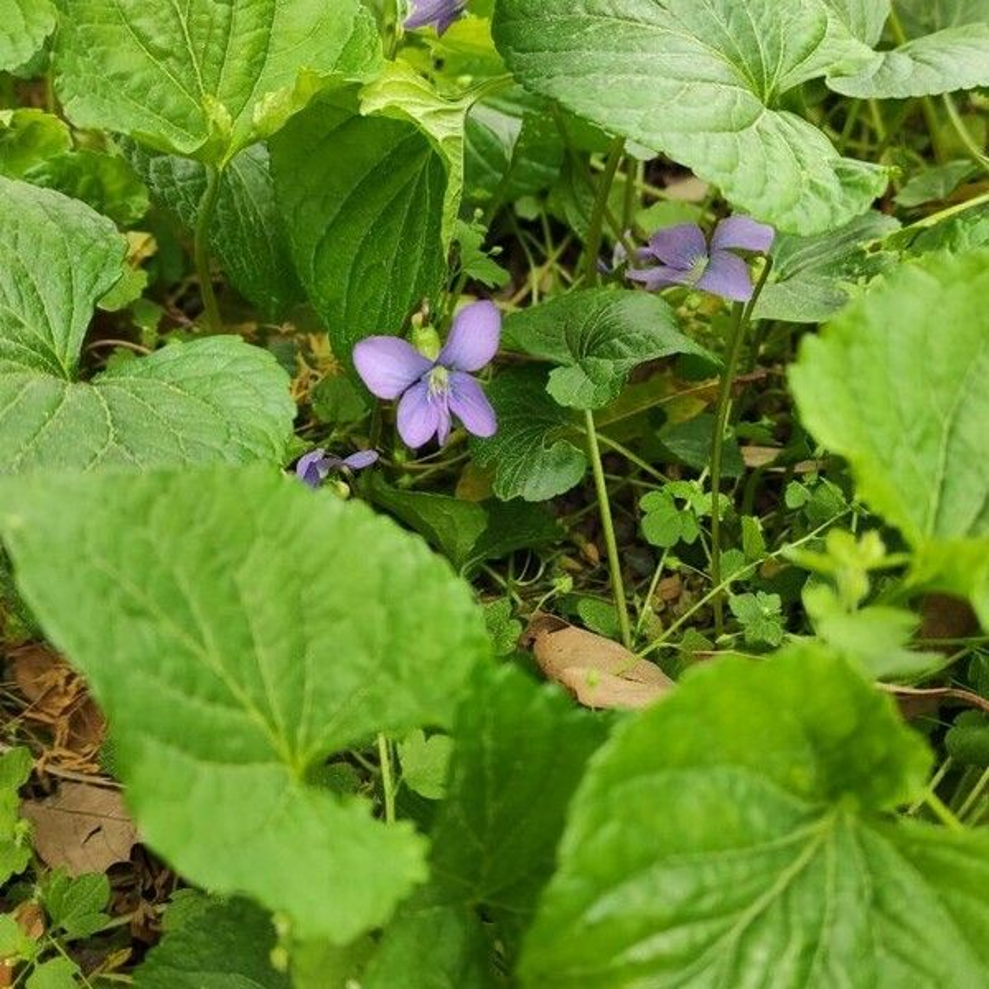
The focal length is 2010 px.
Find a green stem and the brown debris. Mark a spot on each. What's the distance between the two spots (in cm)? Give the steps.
Green stem: pixel (721, 444), depth ≈ 40.2 cm
Brown debris: pixel (594, 666), depth ≈ 37.2 cm
Difference across the image ≈ 5.0 cm
Depth difference = 40.2 - 37.2 = 3.0 cm
Straight-line distance = sqrt(difference across the image^2 + depth difference^2) = sqrt(5.0^2 + 3.0^2) = 5.8 cm
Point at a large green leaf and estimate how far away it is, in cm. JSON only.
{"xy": [764, 844], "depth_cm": 29.0}
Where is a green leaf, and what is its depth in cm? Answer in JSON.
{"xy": [508, 795], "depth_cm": 30.3}
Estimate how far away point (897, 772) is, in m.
0.29
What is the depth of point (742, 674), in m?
0.29
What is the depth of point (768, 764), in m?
0.29
